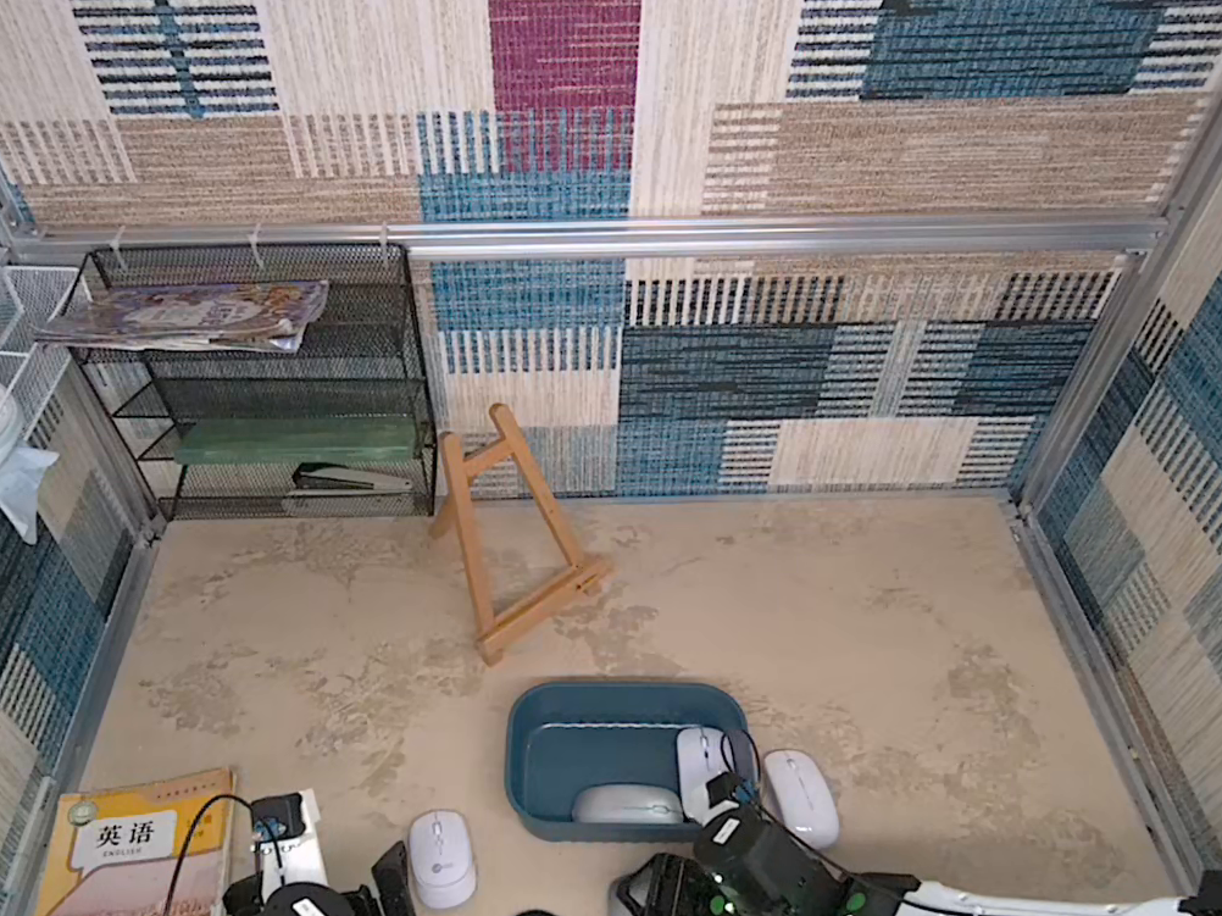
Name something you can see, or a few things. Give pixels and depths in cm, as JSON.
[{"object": "white mouse", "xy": [439, 838], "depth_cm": 90.9}, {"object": "wooden easel stand", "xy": [494, 636], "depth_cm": 103.1}, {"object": "black wire shelf rack", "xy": [339, 426], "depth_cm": 112.3}, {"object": "black stapler", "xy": [316, 477], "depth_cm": 111.6}, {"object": "magazine on rack", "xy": [159, 315], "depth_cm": 88.9}]
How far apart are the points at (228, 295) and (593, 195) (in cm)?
38.6
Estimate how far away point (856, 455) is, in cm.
122.4
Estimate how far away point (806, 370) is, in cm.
112.0
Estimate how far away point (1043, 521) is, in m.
1.244
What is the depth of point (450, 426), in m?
1.168
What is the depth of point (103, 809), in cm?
94.1
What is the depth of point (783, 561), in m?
1.173
